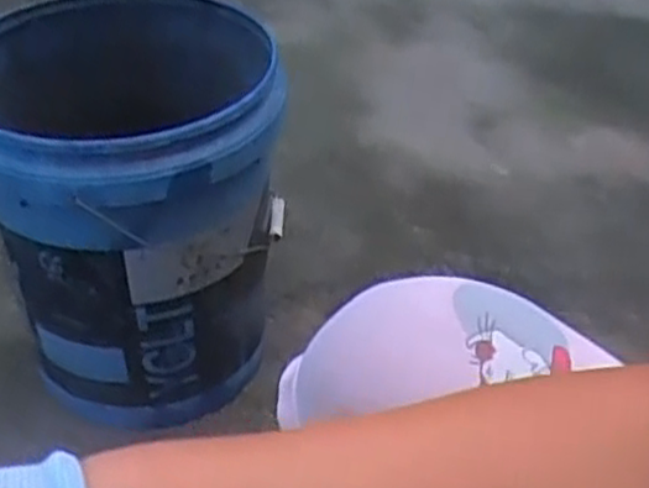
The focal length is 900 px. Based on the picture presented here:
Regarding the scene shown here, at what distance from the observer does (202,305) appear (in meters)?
0.89

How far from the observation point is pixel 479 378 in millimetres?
374

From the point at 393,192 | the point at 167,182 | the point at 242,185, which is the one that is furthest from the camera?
the point at 393,192

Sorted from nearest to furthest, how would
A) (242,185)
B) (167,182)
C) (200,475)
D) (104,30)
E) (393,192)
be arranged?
(200,475), (167,182), (242,185), (104,30), (393,192)

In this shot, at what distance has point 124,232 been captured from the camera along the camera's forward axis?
0.77 meters

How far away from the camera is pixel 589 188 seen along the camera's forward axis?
4.352ft

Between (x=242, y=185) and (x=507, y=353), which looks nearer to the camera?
(x=507, y=353)

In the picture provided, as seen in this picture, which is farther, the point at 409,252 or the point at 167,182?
the point at 409,252

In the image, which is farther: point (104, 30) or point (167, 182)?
point (104, 30)

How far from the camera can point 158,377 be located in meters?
0.92

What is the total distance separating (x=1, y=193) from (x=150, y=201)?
130mm

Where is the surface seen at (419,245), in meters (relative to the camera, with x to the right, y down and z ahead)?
(0.138, 0.002, 1.318)

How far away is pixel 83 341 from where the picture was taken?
2.926ft

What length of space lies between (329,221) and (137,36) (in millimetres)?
441

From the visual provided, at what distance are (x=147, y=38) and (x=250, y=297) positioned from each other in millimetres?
293

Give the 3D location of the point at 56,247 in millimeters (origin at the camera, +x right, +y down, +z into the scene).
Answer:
(-241, 3, 804)

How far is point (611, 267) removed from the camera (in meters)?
1.29

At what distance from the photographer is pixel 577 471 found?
0.31 m

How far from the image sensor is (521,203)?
1.28m

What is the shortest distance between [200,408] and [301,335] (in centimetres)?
22.3

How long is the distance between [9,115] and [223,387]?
1.196 feet

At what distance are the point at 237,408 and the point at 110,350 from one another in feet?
0.70

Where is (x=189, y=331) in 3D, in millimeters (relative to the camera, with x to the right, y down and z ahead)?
(-135, 88, 898)
